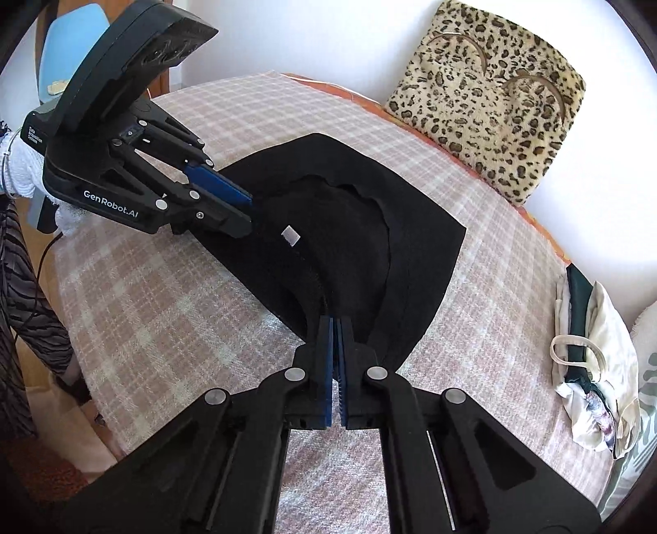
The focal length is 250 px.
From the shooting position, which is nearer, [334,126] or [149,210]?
[149,210]

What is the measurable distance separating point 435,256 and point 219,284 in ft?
0.605

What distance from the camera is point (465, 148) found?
40.9cm

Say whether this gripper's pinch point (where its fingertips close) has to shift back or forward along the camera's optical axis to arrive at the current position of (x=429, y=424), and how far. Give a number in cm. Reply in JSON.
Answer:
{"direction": "back", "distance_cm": 6.7}

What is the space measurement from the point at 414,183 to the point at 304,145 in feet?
0.499

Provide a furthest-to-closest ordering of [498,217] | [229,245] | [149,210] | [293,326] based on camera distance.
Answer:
1. [498,217]
2. [229,245]
3. [293,326]
4. [149,210]

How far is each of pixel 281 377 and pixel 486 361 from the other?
199mm

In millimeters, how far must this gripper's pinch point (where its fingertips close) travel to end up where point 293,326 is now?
45

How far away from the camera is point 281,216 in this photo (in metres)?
0.195

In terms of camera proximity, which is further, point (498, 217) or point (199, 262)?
point (498, 217)

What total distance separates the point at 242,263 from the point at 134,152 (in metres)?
0.112

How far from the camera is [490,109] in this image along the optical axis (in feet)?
1.171

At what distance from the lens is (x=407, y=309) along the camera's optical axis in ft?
0.581

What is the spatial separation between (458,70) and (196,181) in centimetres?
52.6

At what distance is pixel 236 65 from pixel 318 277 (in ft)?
3.831

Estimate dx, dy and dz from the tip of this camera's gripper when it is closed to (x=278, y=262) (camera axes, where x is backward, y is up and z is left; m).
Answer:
(-0.051, 0.034, 0.039)

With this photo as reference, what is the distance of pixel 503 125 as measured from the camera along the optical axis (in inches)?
13.96

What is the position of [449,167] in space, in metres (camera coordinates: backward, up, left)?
(-0.382, 0.157, -0.204)

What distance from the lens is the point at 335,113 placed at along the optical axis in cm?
41.1

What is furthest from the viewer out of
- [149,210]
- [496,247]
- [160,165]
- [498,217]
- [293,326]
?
[498,217]

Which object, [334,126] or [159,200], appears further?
[334,126]

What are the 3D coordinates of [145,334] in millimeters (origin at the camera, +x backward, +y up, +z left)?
(-139, -53, 131)

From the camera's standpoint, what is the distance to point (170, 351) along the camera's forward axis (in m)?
0.139

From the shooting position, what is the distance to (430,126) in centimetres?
43.7

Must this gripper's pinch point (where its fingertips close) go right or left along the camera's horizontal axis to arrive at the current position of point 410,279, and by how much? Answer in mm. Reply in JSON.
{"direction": "right", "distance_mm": 62}

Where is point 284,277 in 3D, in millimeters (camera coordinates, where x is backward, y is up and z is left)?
(-176, -13, 32)

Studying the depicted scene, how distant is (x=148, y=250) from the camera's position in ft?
0.579
